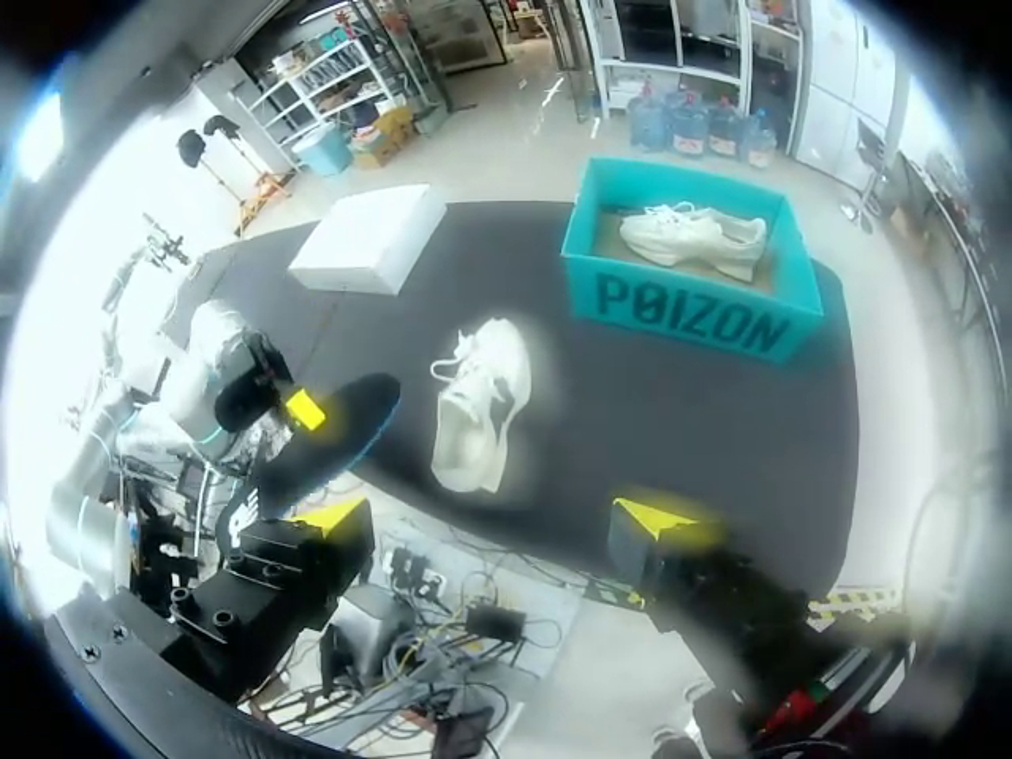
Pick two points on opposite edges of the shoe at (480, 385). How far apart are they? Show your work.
Physical span ≈ 25.2 cm
Opposite edges: (480, 328), (480, 487)
Apparent span = 487 − 328 = 159 px
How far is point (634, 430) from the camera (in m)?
0.470
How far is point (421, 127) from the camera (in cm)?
259.4
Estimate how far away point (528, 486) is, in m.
0.488
